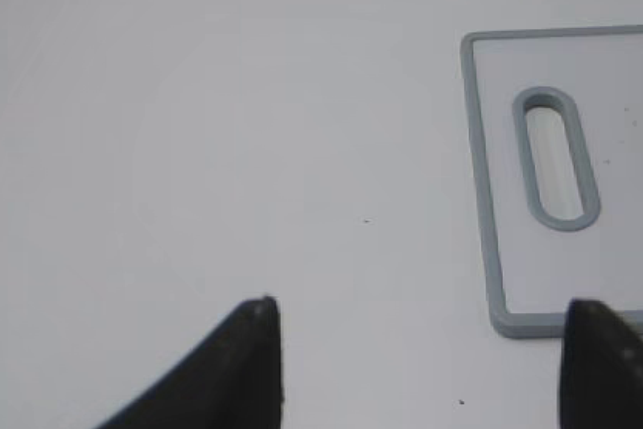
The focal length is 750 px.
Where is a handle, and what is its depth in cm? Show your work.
Position in the image: (531, 99)
Edge pixels: (521, 167), (586, 151)
Apparent size = √((586 - 521)² + (167 - 151)²) = 67 px
True size ≈ 4.0 cm
Depth = focal length · true size / apparent size = 750 · 4.0 / 67 = 44.8 cm
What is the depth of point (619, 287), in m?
0.396
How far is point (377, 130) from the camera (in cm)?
48.0
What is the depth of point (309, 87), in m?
0.508
